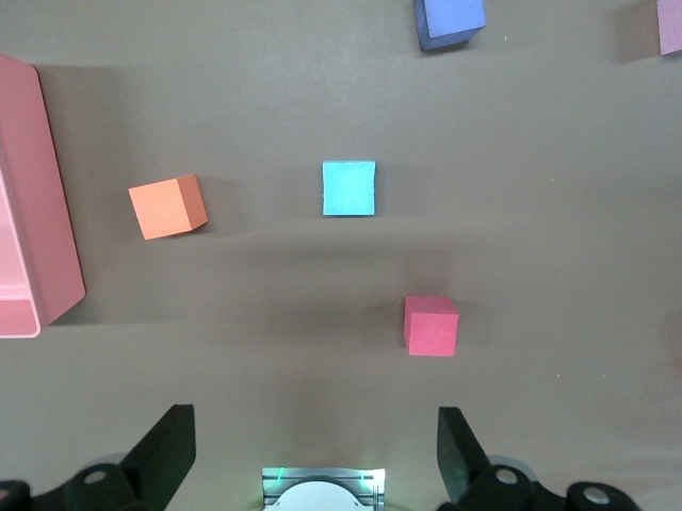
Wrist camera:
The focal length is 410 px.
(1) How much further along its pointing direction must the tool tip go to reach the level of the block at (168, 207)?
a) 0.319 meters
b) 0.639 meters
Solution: a
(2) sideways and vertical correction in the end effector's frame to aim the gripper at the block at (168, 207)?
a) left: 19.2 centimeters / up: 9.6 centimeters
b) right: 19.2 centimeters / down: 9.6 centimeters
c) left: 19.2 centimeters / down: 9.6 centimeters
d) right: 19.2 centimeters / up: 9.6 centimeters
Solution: a
